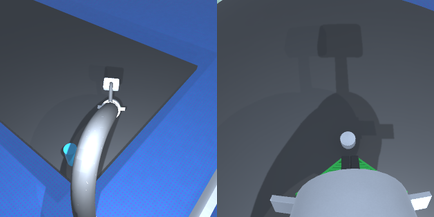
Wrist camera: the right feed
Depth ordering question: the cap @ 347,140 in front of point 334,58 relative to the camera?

yes

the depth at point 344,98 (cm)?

26.3 centimetres

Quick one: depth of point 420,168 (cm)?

18.3 centimetres

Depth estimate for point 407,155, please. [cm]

19.7 centimetres

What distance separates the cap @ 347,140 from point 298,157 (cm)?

7.7 centimetres

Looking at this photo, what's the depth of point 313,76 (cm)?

29.9 centimetres

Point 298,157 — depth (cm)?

22.5 centimetres

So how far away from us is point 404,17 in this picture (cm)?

37.4 centimetres

